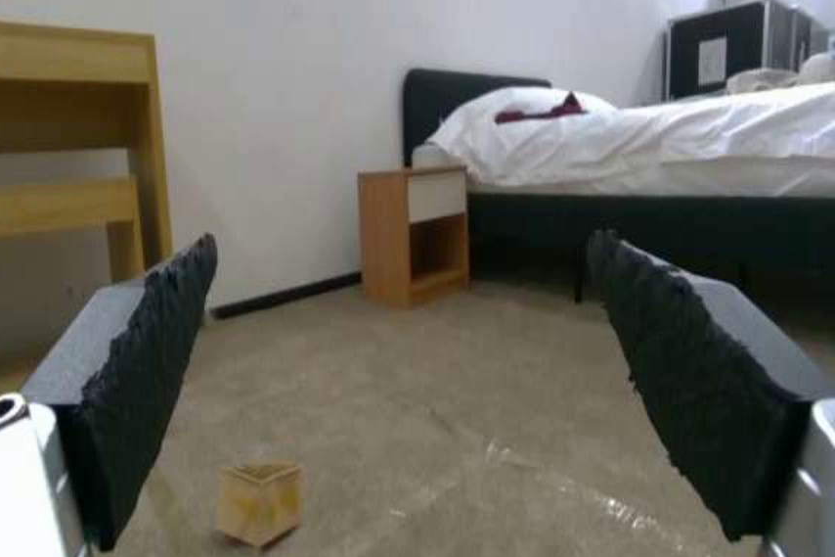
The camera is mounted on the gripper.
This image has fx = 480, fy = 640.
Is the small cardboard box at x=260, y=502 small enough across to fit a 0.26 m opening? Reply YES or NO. YES
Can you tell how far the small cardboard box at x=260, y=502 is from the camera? About 0.811 m.
